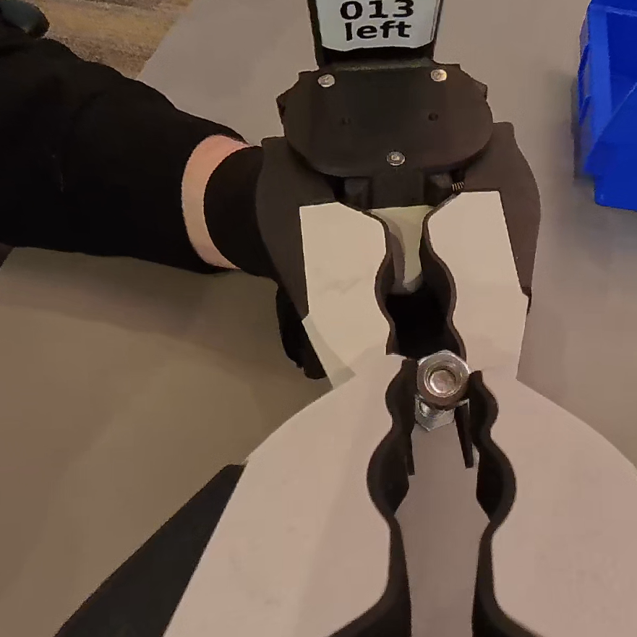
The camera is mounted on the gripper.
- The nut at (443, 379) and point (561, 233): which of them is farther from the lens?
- Point (561, 233).
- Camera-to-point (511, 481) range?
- About 0.085 m from the camera.
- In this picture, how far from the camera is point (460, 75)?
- That's 0.220 m.
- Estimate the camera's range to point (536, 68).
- Close to 0.531 m.
